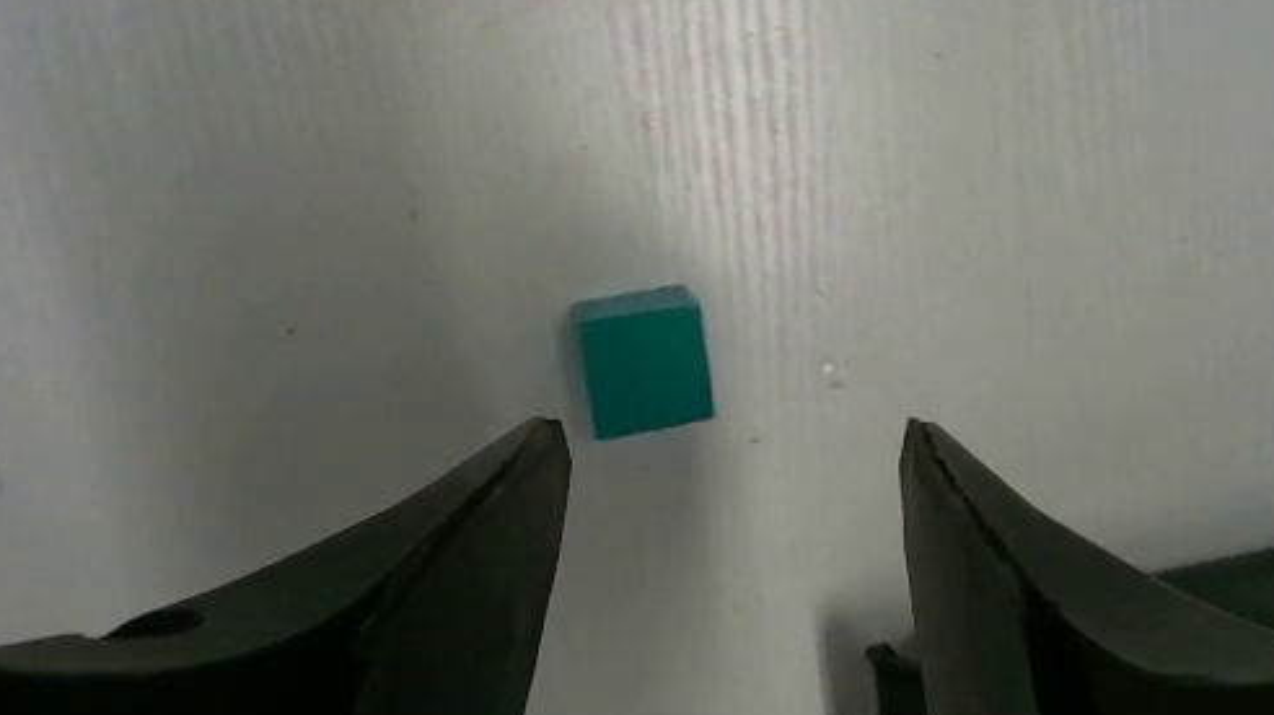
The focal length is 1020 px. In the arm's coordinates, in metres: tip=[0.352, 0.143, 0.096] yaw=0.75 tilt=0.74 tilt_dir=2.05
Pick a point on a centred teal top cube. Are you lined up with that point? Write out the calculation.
Centred teal top cube: pixel (646, 358)
Spot straight below the gripper: (673, 362)
Offset right in the picture ≈ -0.006 m
Offset up in the picture ≈ 0.001 m
Picture right, in the arm's axes = (cos(yaw), sin(yaw)) = (cos(0.75), sin(0.75)) = (0.732, 0.682)
Picture up, in the arm's axes = (-sin(yaw), cos(yaw)) = (-0.682, 0.732)
Move = offset right * picture right + offset up * picture up = -0.006 * (0.732, 0.682) + 0.001 * (-0.682, 0.732) = (-0.005, -0.003) m
Target = tip + move = (0.352, 0.143) + (-0.005, -0.003) = (0.347, 0.140) m
Length of the move = sqrt((-0.005)^2 + (-0.003)^2) = 0.006 m
Lined up (within 0.02 m)? 0.006 < 0.02, so yes
